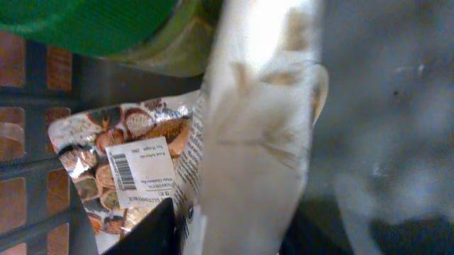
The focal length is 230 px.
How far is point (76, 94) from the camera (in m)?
0.14
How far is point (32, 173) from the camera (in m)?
0.12
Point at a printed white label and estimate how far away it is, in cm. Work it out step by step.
Location: (139, 159)
Opposite edges: (135, 142), (151, 205)
Apparent size = sqrt((151 - 135)**2 + (205 - 142)**2) = 65 px
Physical size ~ 3.6 cm
Depth = focal length * physical size / apparent size = 230 * 3.6 / 65 = 12.7 cm
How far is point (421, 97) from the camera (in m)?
0.10
